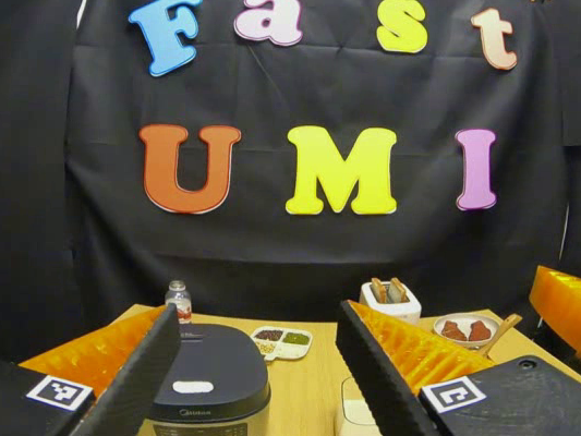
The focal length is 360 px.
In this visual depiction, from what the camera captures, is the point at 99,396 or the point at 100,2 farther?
the point at 100,2

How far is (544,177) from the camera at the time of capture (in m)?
0.905

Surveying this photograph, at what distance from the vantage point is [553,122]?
0.878m

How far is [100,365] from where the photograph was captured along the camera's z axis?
3.69 inches

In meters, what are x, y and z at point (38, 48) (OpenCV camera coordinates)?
(-0.744, -0.527, 0.703)

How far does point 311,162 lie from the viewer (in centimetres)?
100.4

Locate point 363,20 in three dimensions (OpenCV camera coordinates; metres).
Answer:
(0.245, -0.695, 0.916)

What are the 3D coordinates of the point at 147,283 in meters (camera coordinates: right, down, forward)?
(-0.440, 0.251, 1.018)

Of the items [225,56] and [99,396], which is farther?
[225,56]

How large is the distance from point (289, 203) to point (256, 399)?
713mm

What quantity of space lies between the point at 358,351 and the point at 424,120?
1.005 m

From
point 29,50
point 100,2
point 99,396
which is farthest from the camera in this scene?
point 100,2

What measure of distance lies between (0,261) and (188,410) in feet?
2.548

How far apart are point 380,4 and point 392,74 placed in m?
0.289

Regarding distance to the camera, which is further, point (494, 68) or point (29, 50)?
point (494, 68)

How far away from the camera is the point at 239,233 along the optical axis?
1021 millimetres

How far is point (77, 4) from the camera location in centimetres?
77.8

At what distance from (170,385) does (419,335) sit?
0.367 m

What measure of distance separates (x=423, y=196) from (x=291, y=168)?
41.0cm

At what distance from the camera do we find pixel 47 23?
69.6cm

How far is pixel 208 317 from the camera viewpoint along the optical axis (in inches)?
37.46

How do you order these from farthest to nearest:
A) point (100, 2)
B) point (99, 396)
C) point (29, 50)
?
point (100, 2), point (29, 50), point (99, 396)

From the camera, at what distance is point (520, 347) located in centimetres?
66.1
